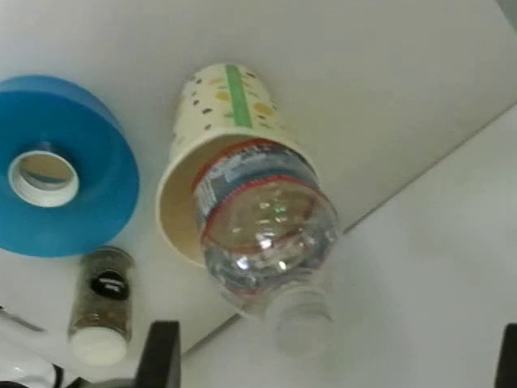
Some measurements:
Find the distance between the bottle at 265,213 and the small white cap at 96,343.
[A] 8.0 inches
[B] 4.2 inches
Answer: [A]
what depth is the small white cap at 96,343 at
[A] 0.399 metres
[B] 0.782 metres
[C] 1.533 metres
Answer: [A]
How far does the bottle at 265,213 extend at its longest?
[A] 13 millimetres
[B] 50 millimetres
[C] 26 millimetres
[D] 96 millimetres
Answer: [D]
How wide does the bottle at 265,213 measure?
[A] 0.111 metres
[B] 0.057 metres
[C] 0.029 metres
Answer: [B]
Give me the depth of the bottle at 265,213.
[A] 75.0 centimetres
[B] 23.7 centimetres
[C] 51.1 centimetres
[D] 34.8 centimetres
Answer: [B]
